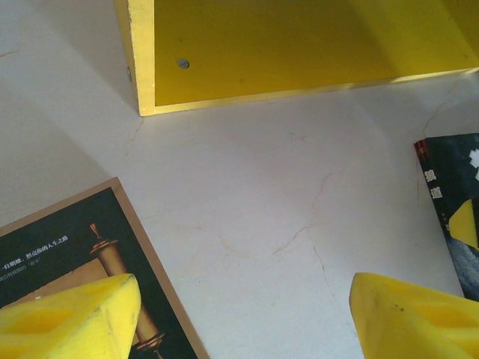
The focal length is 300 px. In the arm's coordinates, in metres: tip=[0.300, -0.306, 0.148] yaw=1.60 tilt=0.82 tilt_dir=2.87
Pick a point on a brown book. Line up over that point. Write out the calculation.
Brown book: at (75, 254)
Going straight down, the gripper lands at: (191, 282)
Offset right in the picture ≈ -0.076 m
Offset up in the picture ≈ 0.018 m
Picture right, in the arm's axes = (cos(yaw), sin(yaw)) = (cos(1.60), sin(1.60)) = (-0.029, 1.000)
Picture up, in the arm's axes = (-sin(yaw), cos(yaw)) = (-1.000, -0.029)
Move = offset right * picture right + offset up * picture up = -0.076 * (-0.029, 1.000) + 0.018 * (-1.000, -0.029) = (-0.016, -0.077) m
Target = tip + move = (0.300, -0.306) + (-0.016, -0.077) = (0.284, -0.383) m
Distance to move = sqrt((-0.016)^2 + (-0.077)^2) = 0.079 m
Lined up before the move (within 0.02 m)? 0.079 >= 0.02, so no
